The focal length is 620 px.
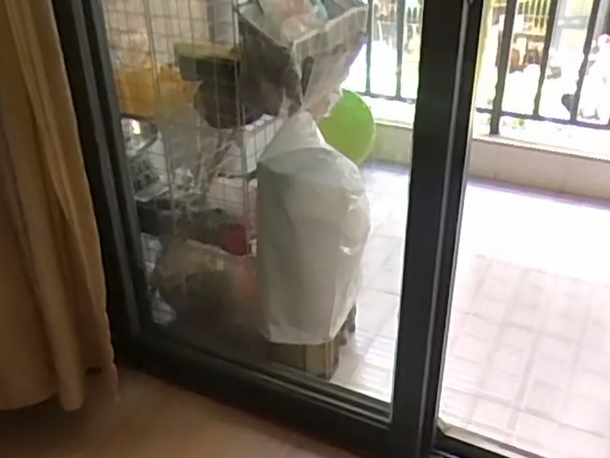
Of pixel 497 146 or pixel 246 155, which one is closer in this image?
pixel 246 155

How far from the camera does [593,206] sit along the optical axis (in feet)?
7.10

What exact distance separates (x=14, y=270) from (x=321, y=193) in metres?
0.59

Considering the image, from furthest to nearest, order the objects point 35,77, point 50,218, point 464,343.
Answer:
point 464,343
point 50,218
point 35,77

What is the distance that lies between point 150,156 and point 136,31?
34.9 cm

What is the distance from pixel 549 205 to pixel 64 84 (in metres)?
1.71

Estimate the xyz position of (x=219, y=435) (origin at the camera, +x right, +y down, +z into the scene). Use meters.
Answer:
(-0.175, 0.423, 1.275)

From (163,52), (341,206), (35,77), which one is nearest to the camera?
(35,77)

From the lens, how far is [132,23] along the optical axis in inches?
58.30

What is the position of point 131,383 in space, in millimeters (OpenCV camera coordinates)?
(-359, 320, 1293)

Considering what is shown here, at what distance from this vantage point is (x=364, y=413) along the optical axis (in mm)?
1282

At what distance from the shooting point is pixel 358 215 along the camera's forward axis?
1279mm

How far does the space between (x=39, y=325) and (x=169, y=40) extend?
669 millimetres

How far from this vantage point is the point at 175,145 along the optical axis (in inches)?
65.02

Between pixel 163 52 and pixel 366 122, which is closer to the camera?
pixel 163 52

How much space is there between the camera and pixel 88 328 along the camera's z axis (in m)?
1.24

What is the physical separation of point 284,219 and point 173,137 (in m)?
0.48

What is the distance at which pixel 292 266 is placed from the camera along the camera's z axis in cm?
137.7

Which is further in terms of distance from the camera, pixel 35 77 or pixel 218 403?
pixel 218 403

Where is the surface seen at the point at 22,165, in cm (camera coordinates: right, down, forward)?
(-47.9, -10.7, 106.1)

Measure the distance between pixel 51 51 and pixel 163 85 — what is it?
0.46m

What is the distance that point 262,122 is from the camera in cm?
127.1

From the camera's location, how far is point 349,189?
1244 mm
